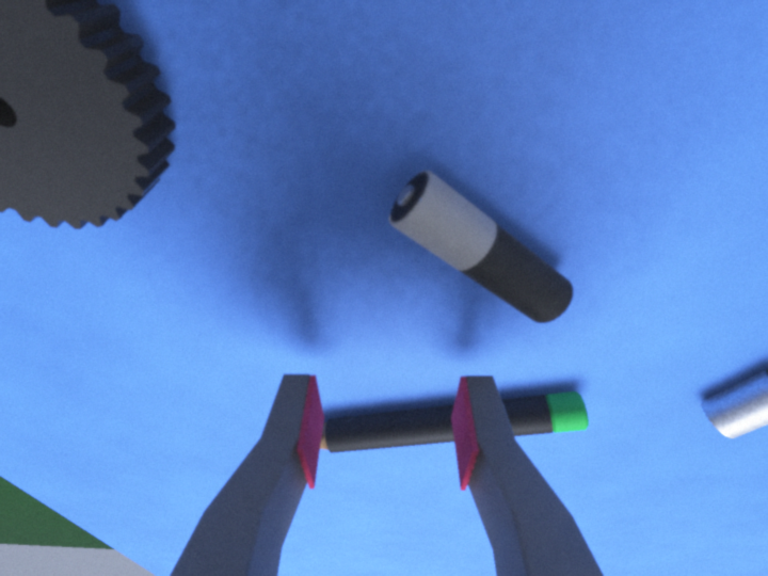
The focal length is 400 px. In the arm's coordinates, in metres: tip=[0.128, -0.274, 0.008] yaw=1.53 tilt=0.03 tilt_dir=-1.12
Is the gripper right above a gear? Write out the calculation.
Gear: pixel (77, 113)
Where the gripper would land: (389, 348)
Error right in the picture: about -0.057 m
Error up in the picture: about 0.082 m
Picture right, in the arm's axes = (cos(yaw), sin(yaw)) = (cos(1.53), sin(1.53)) = (0.041, 0.999)
Picture up, in the arm's axes = (-sin(yaw), cos(yaw)) = (-0.999, 0.041)
Move = error right * picture right + error up * picture up = -0.057 * (0.041, 0.999) + 0.082 * (-0.999, 0.041) = (-0.084, -0.054) m
Goal = tip + move = (0.128, -0.274) + (-0.084, -0.054) = (0.044, -0.328) m
Distance to move = sqrt((-0.084)^2 + (-0.054)^2) = 0.100 m
Lined up (within 0.02 m)? 0.100 >= 0.02, so no
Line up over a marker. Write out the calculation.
Marker: pixel (440, 424)
Where the gripper would land: (389, 348)
Error right in the picture: about 0.020 m
Error up in the picture: about -0.031 m
Picture right, in the arm's axes = (cos(yaw), sin(yaw)) = (cos(1.53), sin(1.53)) = (0.041, 0.999)
Picture up, in the arm's axes = (-sin(yaw), cos(yaw)) = (-0.999, 0.041)
Move = error right * picture right + error up * picture up = 0.020 * (0.041, 0.999) + (-0.031) * (-0.999, 0.041) = (0.032, 0.019) m
Goal = tip + move = (0.128, -0.274) + (0.032, 0.019) = (0.160, -0.255) m
Distance to move = sqrt(0.032^2 + 0.019^2) = 0.037 m
Lined up before moving (within 0.02 m)? 0.037 >= 0.02, so no
